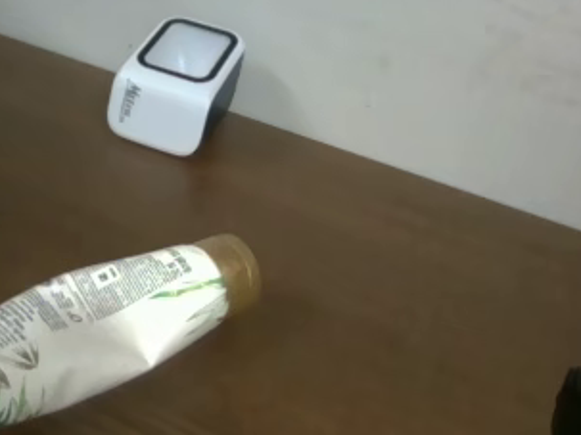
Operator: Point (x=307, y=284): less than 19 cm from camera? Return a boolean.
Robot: False
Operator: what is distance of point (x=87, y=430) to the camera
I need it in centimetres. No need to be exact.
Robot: Approximately 29 cm
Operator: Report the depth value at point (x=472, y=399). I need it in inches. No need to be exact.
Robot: Approximately 15 in
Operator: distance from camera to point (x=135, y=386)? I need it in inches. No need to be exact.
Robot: Approximately 13 in
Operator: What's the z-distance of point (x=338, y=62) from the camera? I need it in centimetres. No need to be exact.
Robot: Approximately 61 cm
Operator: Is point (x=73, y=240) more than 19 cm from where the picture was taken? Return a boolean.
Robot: True
